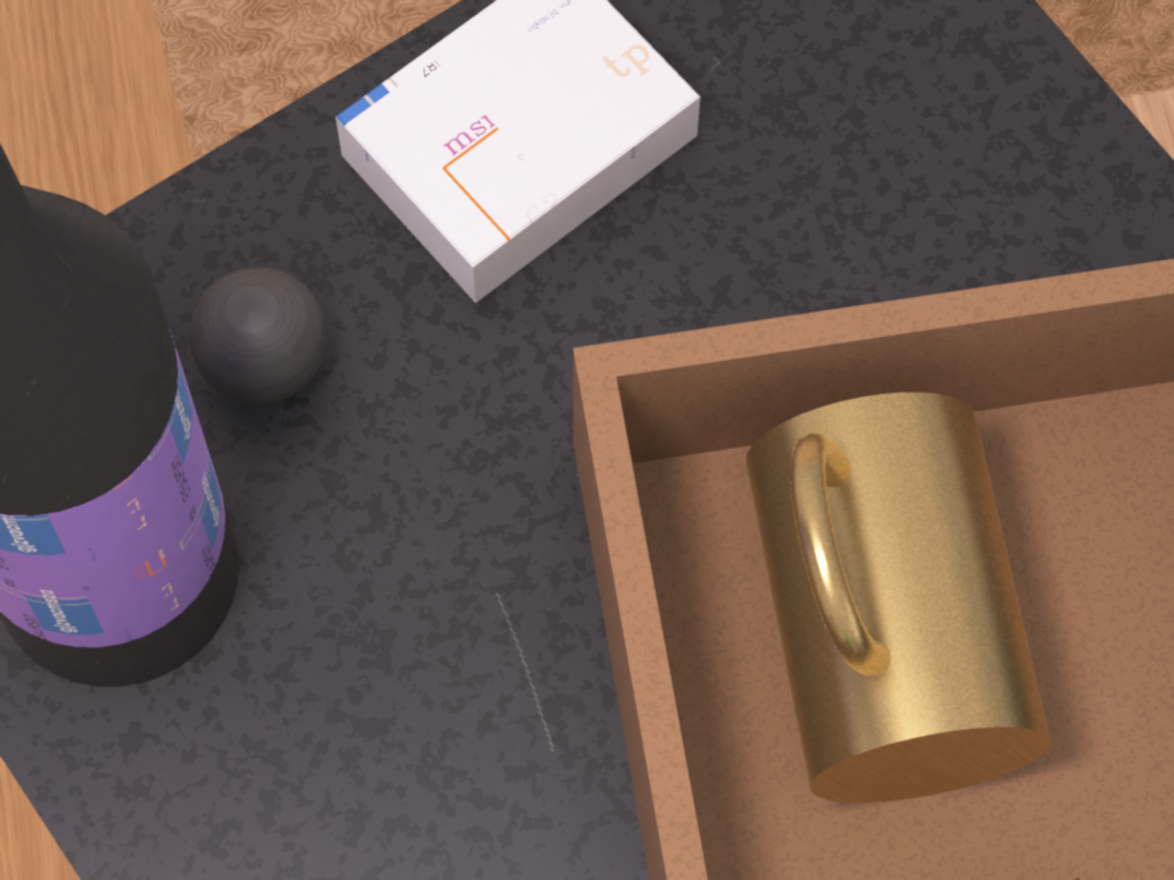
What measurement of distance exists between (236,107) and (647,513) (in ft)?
1.914

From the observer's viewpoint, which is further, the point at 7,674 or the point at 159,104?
the point at 159,104

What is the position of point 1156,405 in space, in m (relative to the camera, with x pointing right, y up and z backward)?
(0.180, 0.011, -0.926)

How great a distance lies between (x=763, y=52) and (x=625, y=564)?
226 mm

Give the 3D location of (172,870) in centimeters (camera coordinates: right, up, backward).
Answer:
(-12.4, -12.8, -87.2)

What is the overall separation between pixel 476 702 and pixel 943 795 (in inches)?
5.66

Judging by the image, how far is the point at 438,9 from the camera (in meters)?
1.381

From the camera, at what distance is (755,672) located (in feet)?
2.929

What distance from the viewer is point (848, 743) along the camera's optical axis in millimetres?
823

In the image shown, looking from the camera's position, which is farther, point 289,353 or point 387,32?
point 387,32

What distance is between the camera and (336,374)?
93.2 cm

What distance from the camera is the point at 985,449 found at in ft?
3.019

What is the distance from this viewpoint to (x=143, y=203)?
0.955 metres

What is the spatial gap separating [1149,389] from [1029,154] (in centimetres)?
9.1

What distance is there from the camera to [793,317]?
2.815 feet

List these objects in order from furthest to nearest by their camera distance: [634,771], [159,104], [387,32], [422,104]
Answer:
[159,104], [387,32], [422,104], [634,771]

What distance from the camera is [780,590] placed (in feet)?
2.806
